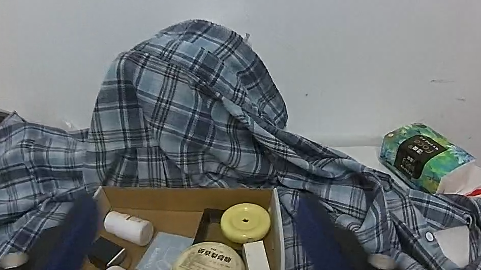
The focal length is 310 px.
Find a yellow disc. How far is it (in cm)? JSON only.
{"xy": [245, 223], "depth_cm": 33.9}
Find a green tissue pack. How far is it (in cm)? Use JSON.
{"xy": [420, 155], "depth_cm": 35.8}
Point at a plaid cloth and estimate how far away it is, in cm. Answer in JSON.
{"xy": [191, 108], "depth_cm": 36.2}
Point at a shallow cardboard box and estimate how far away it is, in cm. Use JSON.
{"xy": [174, 209], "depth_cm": 41.1}
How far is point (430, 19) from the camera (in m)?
0.387
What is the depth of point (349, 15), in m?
0.419
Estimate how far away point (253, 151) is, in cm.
39.6
